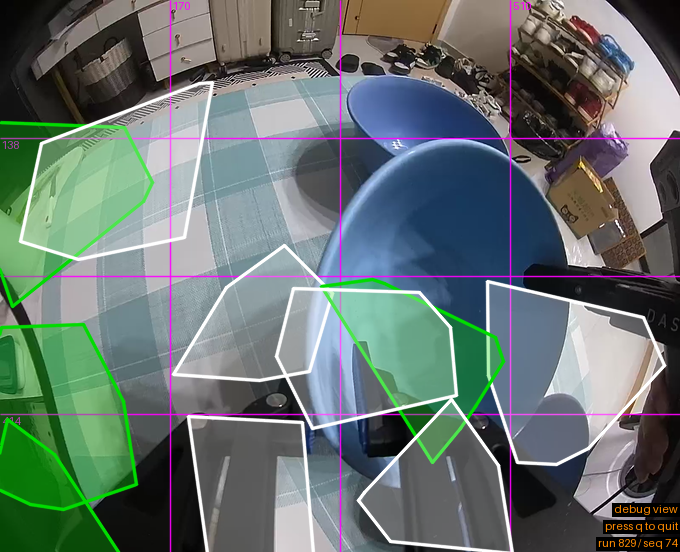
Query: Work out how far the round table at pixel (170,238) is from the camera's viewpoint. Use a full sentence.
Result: The z-distance from the camera to the round table at pixel (170,238) is 21.0 centimetres.
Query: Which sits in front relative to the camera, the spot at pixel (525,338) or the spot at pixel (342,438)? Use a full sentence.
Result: Out of the spot at pixel (525,338) and the spot at pixel (342,438), closest to the camera is the spot at pixel (342,438).
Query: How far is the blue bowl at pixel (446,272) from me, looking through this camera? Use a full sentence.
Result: The camera is separated from the blue bowl at pixel (446,272) by 16.2 centimetres.
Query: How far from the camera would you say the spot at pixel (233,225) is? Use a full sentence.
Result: The camera sees the spot at pixel (233,225) at a depth of 22.2 centimetres.
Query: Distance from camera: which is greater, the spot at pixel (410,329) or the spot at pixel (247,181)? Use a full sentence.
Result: Between the spot at pixel (247,181) and the spot at pixel (410,329), the one that lies farther from the camera is the spot at pixel (247,181).
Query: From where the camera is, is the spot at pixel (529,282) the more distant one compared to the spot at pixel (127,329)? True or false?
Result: false
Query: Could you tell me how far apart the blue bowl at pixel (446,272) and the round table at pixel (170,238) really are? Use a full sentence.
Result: The distance separating the blue bowl at pixel (446,272) and the round table at pixel (170,238) is roughly 23.9 centimetres.
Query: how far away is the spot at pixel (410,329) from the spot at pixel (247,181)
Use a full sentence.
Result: The Euclidean distance from the spot at pixel (247,181) to the spot at pixel (410,329) measures 20.6 centimetres.
